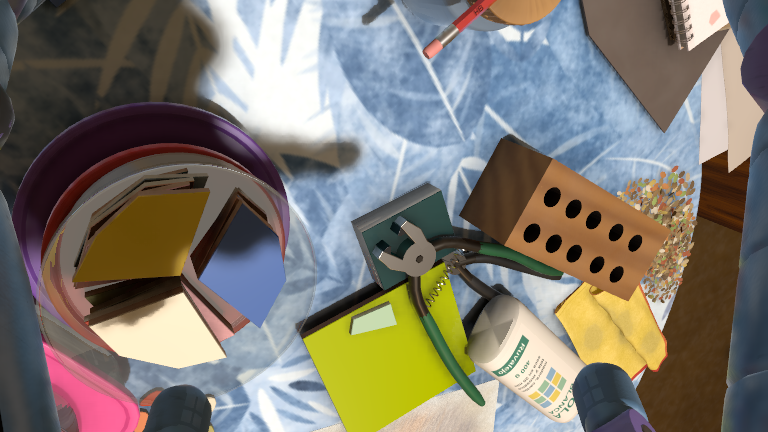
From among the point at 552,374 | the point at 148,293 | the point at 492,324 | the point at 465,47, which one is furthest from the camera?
the point at 552,374

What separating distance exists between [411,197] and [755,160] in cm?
40.3

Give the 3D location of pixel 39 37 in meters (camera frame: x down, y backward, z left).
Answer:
(-0.105, -0.340, 0.204)

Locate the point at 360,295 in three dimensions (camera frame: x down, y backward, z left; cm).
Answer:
(6.9, -50.2, 2.1)

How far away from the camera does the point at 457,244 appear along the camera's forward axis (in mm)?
481

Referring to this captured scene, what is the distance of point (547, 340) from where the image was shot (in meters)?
0.56

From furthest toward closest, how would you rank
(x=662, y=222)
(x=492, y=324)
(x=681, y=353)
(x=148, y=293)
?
(x=681, y=353) > (x=662, y=222) > (x=492, y=324) > (x=148, y=293)

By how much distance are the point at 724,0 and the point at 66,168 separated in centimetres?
32.4

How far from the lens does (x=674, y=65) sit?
555 millimetres

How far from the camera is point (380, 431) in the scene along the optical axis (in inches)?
22.40

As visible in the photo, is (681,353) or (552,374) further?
(681,353)

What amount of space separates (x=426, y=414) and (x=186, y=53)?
412 mm

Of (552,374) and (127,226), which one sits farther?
(552,374)

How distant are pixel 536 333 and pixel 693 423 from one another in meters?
2.27

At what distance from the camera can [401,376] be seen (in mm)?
521

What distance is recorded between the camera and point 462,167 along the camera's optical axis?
50.0 cm

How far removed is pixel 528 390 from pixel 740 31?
0.51 meters

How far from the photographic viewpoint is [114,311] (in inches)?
11.29

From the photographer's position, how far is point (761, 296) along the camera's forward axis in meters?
0.06

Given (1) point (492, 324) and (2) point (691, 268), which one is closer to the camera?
(1) point (492, 324)

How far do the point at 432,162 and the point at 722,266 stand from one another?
197.3cm

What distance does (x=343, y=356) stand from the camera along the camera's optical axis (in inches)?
19.12

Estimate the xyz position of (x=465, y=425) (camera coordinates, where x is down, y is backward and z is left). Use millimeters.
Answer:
(225, -619, -88)
